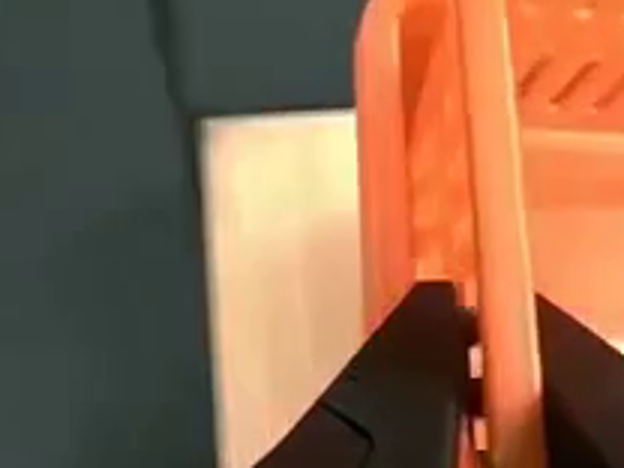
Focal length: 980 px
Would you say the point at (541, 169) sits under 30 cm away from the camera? yep
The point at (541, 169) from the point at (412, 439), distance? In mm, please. My estimate is 105 mm.
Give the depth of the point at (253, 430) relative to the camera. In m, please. Looks like 0.178 m.
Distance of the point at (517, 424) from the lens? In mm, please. 80 mm.
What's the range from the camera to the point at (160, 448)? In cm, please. About 21.8 cm from the camera.
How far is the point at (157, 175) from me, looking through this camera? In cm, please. Estimated at 23.1 cm.
